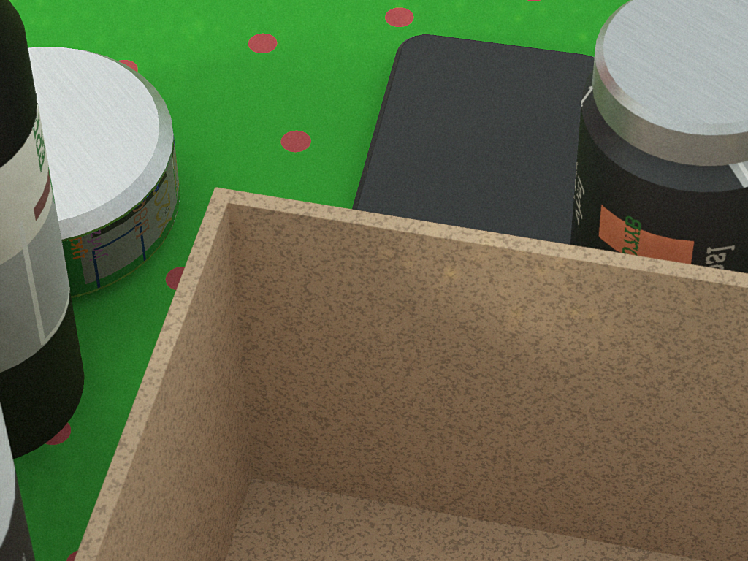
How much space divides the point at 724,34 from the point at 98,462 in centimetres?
22.2

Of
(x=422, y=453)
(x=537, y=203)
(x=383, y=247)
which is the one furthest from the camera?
(x=537, y=203)

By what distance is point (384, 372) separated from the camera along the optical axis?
0.61 m

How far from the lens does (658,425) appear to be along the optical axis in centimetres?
60.4

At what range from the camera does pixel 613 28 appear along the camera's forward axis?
1.944 feet

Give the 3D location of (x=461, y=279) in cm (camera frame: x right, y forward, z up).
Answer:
(2.2, 57.8, 0.0)

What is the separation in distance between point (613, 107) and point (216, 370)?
12.2cm

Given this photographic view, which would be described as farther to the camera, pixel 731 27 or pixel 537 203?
pixel 537 203

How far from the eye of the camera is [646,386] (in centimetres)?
59.3

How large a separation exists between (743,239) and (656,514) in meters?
0.08

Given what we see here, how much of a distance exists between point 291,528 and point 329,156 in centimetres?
14.9

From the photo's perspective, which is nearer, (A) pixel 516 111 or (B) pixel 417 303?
(B) pixel 417 303

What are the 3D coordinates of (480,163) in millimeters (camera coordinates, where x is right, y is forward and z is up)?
(34, 739, 37)

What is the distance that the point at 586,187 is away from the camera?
0.61m

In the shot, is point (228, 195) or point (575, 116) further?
point (575, 116)

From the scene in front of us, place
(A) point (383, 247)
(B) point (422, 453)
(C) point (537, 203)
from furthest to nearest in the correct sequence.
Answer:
(C) point (537, 203), (B) point (422, 453), (A) point (383, 247)

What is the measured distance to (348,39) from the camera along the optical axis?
0.79 m

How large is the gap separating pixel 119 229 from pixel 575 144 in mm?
152

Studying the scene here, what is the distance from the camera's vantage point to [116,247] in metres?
0.70

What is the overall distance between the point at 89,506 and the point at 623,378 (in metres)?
0.17

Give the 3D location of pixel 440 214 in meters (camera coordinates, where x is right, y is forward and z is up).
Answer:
(0.021, 0.725, 0.021)

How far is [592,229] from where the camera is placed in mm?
616

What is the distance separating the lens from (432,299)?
0.59 m
